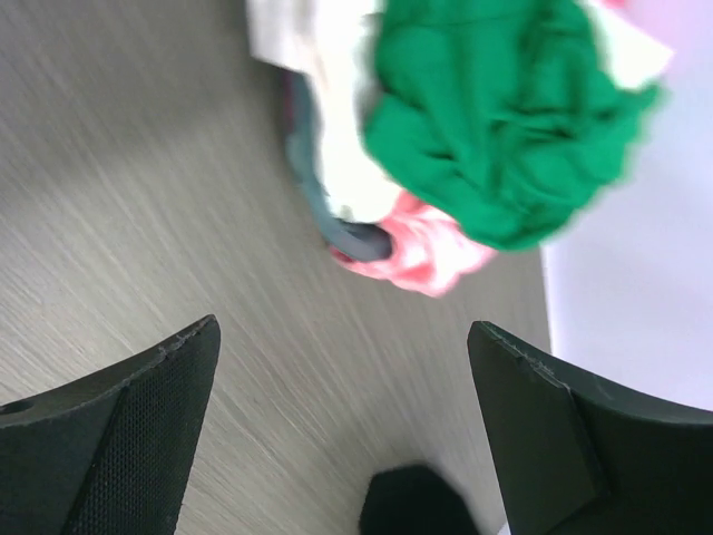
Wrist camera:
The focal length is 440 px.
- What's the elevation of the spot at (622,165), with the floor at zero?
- 6.5 inches
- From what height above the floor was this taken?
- 12.6 inches
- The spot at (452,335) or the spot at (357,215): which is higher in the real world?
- the spot at (357,215)
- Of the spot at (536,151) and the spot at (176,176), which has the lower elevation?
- the spot at (176,176)
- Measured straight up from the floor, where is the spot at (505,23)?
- 4.6 inches
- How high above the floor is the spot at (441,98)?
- 4.0 inches
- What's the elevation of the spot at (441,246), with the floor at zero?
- 3.9 inches
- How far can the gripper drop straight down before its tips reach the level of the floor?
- 8.5 inches
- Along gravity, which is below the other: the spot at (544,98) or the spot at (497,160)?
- the spot at (497,160)
